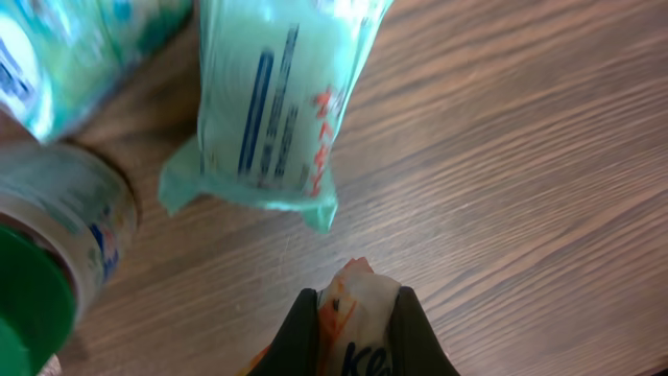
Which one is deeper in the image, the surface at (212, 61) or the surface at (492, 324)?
surface at (492, 324)
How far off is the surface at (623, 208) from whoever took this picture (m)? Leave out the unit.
0.212
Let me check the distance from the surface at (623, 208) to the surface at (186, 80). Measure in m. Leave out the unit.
0.262
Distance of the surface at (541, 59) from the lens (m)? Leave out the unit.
0.164
